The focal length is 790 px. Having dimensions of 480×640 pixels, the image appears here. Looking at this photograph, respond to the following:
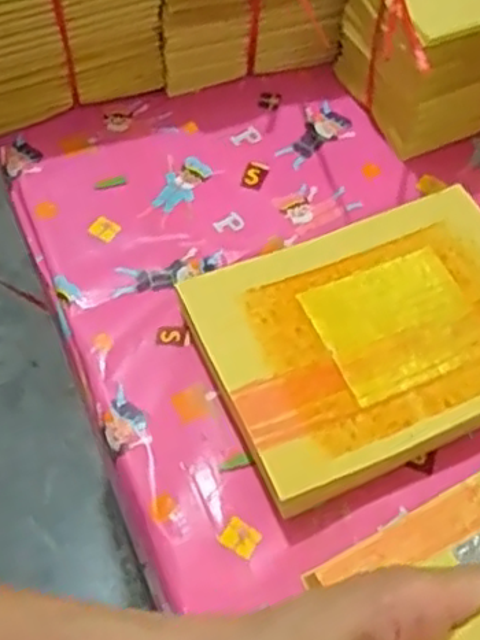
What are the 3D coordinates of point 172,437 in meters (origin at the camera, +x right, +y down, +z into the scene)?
(-0.043, 0.073, 0.505)

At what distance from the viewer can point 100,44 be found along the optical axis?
23.28 inches

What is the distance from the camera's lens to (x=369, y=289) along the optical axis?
1.749ft

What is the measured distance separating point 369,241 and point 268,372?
130 mm

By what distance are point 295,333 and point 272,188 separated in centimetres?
14.9

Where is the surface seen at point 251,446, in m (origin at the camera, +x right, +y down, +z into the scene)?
(0.007, 0.073, 0.471)

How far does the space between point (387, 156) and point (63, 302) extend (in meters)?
0.28

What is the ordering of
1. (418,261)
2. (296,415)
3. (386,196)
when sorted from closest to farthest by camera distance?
(296,415)
(418,261)
(386,196)

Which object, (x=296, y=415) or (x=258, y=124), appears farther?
(x=258, y=124)

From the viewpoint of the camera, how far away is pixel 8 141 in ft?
2.08

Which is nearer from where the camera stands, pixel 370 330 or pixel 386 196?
pixel 370 330

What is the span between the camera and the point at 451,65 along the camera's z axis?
0.55 m

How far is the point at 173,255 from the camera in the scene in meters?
0.58

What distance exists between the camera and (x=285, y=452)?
1.536ft

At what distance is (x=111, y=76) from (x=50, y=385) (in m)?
0.78

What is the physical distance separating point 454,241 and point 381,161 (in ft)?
0.36

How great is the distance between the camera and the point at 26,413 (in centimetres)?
128.7

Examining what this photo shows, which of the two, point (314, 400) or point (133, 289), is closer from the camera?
point (314, 400)

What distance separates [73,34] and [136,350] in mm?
243

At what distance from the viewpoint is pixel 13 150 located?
62.4 centimetres

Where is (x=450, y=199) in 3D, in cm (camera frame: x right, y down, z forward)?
(15.3, -8.8, 57.2)

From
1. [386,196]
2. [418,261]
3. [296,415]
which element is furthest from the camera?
[386,196]

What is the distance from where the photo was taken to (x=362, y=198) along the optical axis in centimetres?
60.5
